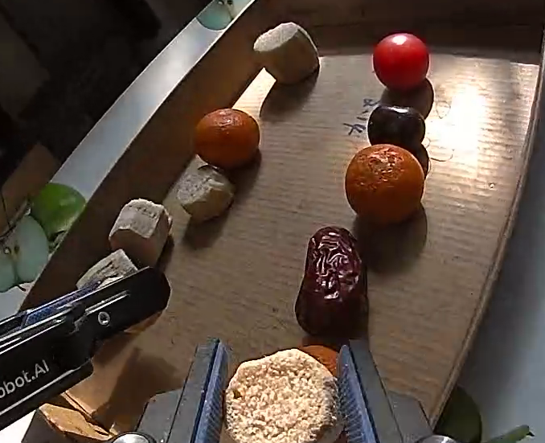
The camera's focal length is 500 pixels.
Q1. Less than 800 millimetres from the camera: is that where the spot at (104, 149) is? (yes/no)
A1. yes

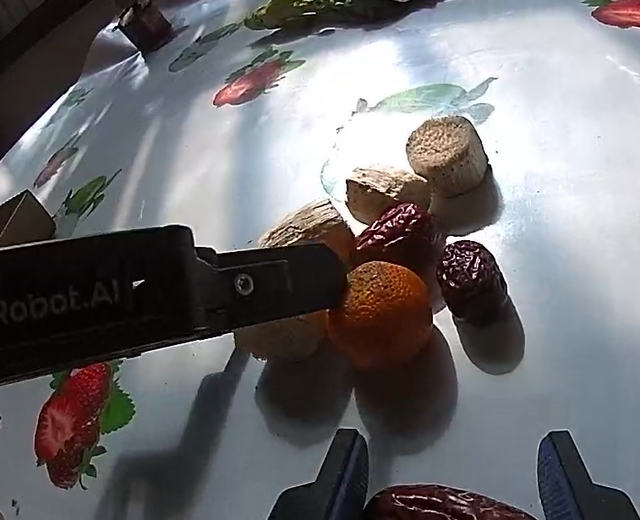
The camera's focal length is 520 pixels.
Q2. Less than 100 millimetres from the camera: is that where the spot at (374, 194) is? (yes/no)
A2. no

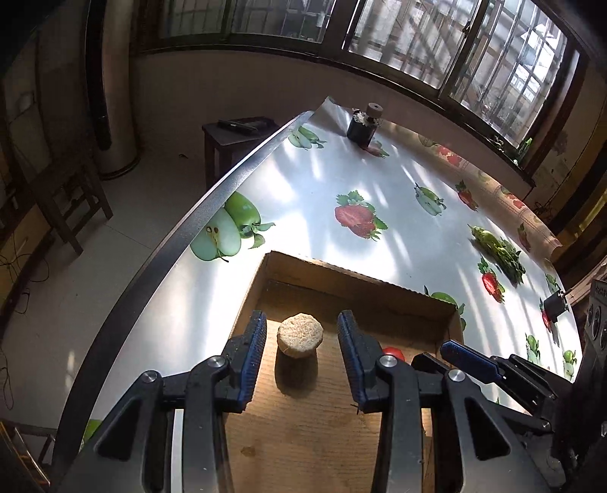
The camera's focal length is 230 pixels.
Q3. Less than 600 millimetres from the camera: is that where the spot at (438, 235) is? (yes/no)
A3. yes

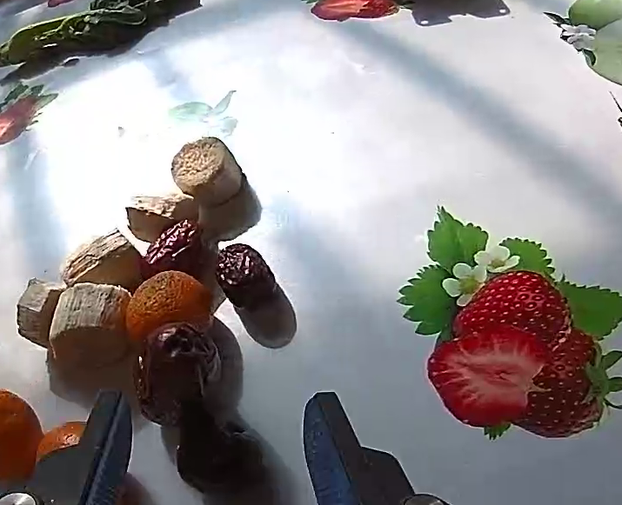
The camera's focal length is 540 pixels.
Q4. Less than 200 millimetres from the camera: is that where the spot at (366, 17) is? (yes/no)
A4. no

